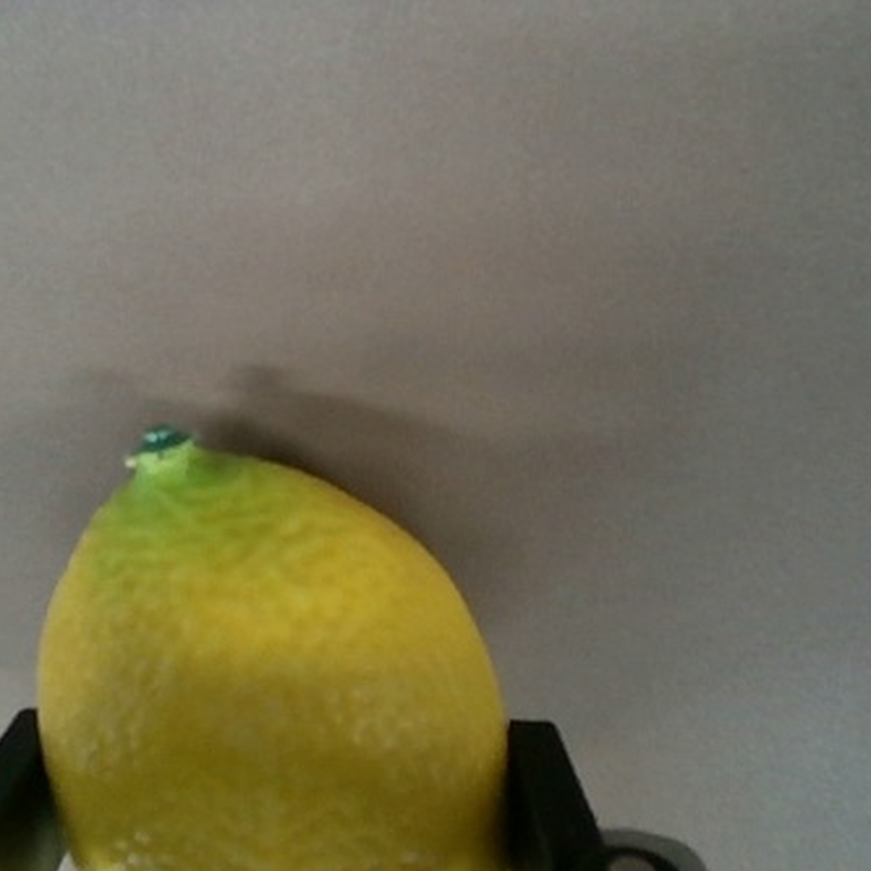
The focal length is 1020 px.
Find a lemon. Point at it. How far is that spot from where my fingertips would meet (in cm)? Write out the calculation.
Where the fingertips would meet: pixel (287, 786), depth ≈ 16.4 cm
Lemon: pixel (270, 699), depth ≈ 12.0 cm
Ahead = object depth - fingertip depth = 12.0 - 16.4 = -4.4 cm
Right of the fingertips ≈ 0.1 cm
Down from the fingertips ≈ -2.7 cm
Straight-line distance = √(ahead² + right² + down²) = √((-4.4)² + 0.1² + (-2.7)²) = 5.2 cm
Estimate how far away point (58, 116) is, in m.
0.130
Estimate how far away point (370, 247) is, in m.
0.136
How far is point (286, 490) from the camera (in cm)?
13.7
